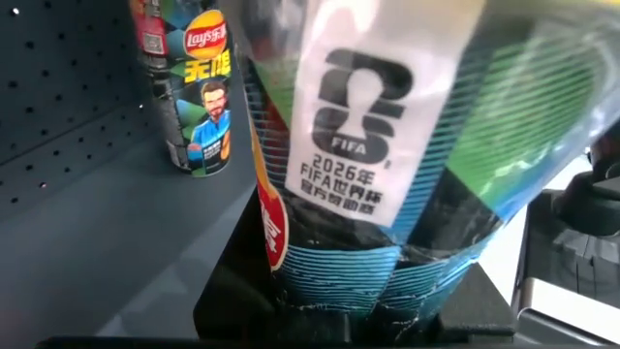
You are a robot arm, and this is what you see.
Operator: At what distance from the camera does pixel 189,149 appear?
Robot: Depth: 33.1 cm.
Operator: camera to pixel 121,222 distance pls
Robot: Roughly 30.7 cm from the viewpoint.
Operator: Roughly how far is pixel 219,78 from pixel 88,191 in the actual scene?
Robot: I'd say 18.0 cm.
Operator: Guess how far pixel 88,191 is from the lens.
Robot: 32.5 cm, roughly.
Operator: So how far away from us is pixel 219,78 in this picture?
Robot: About 30.4 cm from the camera.
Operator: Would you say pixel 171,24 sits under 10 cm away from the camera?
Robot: no
